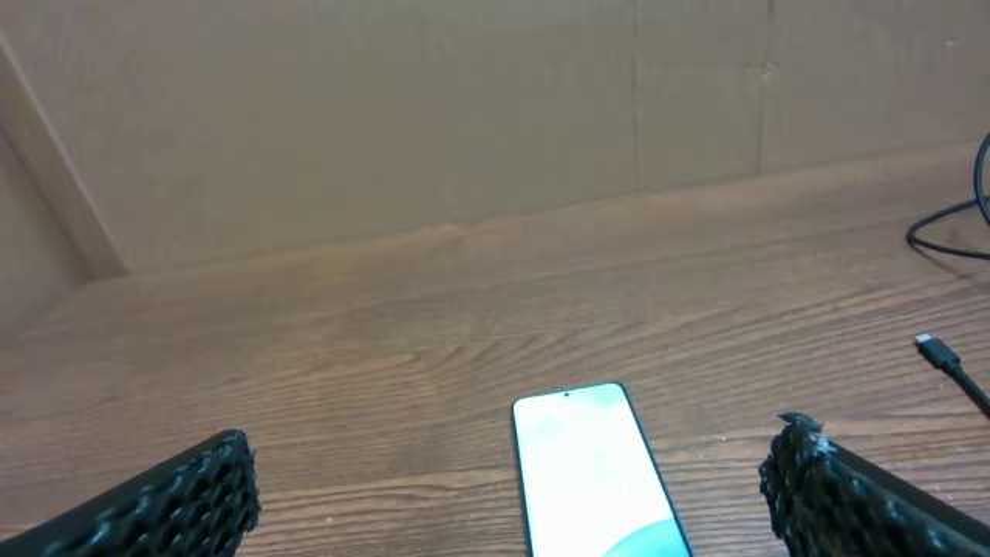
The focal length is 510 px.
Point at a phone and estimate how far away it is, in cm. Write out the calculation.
Pixel: (596, 500)
Edges: (522, 488), (658, 467)
Size in pixels = sqrt((658 - 522)^2 + (488 - 467)^2) = 138 px
Physical size: about 7.5 cm
Distance = focal length * physical size / size in pixels = 510 * 7.5 / 138 = 27.7 cm
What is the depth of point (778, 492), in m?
0.090
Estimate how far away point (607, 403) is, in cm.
31.8
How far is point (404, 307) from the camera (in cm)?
47.5
